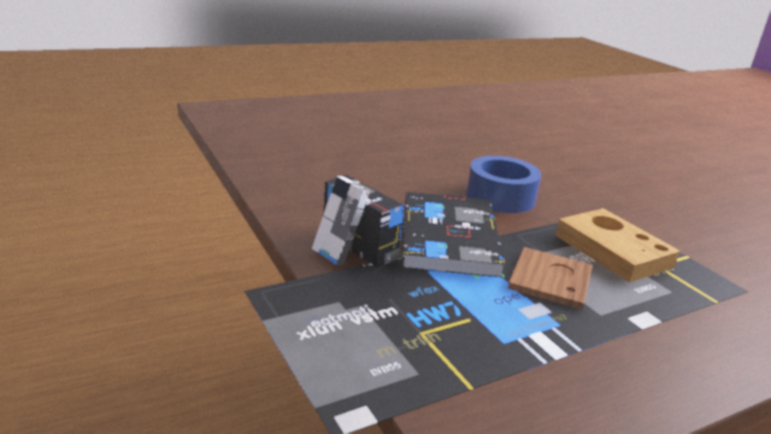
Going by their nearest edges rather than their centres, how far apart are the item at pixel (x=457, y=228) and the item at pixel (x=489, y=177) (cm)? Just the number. 0.9
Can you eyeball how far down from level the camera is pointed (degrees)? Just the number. 27
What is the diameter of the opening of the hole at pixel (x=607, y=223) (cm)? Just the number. 4.4
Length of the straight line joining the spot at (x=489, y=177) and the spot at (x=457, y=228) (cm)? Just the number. 13.1
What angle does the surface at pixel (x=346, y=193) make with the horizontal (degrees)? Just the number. 69
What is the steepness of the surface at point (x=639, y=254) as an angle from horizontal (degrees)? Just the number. 1
